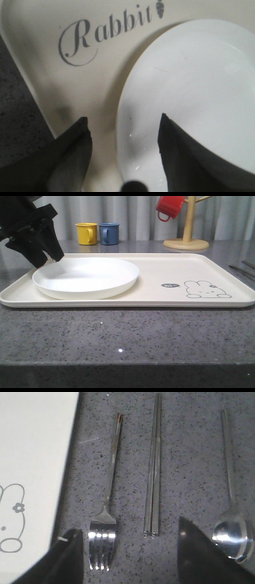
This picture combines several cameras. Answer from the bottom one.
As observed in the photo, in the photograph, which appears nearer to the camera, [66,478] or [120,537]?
[120,537]

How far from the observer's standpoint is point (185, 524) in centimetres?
28.3

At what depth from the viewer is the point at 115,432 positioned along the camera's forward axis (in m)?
0.336

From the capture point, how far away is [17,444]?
331 millimetres

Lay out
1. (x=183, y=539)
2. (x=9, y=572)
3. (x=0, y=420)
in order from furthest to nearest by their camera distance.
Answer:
(x=0, y=420) > (x=9, y=572) > (x=183, y=539)

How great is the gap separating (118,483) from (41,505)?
0.265 ft

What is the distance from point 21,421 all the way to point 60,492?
11.6cm

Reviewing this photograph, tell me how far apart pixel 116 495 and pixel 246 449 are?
15.4 centimetres

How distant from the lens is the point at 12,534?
27.9 centimetres

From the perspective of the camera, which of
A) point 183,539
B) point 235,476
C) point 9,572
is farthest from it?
point 235,476

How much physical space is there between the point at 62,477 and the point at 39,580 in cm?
23.0

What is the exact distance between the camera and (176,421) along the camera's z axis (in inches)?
13.54

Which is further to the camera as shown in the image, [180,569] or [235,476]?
[235,476]

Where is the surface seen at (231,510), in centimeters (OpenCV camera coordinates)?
(10.2, 2.2, 28.6)

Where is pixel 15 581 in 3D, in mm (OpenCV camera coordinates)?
(-30, 25, 79)

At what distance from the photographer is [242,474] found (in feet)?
1.007

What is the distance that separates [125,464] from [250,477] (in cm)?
13.3

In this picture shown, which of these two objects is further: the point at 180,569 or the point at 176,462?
the point at 176,462

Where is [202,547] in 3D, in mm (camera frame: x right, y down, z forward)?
(24, 19, 94)

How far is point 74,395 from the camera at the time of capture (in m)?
0.362

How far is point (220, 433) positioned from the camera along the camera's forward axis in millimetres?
333

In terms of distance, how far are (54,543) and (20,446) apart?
0.413 feet

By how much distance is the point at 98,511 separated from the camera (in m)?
0.291
